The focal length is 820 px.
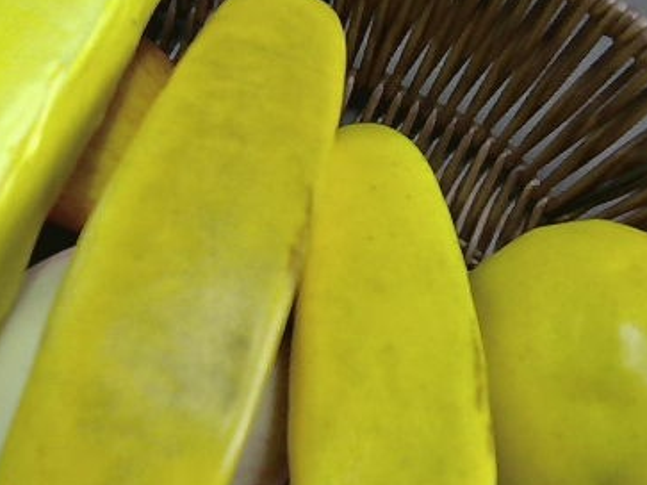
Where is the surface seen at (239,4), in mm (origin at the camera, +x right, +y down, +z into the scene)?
(-19, -55, 189)

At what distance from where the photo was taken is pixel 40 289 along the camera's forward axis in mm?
161

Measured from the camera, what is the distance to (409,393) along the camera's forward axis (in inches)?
5.50

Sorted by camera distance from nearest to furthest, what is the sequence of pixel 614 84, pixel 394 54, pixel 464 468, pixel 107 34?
1. pixel 464 468
2. pixel 107 34
3. pixel 614 84
4. pixel 394 54

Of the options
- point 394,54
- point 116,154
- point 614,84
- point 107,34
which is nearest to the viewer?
point 107,34

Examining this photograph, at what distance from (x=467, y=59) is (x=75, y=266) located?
131 millimetres

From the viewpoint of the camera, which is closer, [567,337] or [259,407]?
[259,407]

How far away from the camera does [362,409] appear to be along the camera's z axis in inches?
5.44

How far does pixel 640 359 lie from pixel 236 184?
8.5 centimetres

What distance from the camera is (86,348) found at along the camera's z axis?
13.0 cm

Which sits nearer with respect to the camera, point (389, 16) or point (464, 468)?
point (464, 468)

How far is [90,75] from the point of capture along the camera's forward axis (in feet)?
0.510

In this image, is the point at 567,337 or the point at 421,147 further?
the point at 421,147

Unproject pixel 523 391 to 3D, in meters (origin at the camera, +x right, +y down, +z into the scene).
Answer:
(0.040, 0.030, 0.166)

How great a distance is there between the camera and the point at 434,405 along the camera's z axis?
14.0 centimetres

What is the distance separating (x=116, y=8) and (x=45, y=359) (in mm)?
70

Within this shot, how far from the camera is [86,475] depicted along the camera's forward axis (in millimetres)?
124

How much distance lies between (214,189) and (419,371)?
0.048 meters

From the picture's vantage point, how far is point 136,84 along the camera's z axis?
186mm

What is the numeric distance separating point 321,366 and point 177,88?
63mm

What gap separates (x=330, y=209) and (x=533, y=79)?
9.2cm

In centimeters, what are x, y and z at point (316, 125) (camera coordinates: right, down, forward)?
(-0.1, -2.3, 16.6)

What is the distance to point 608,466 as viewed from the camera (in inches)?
6.27
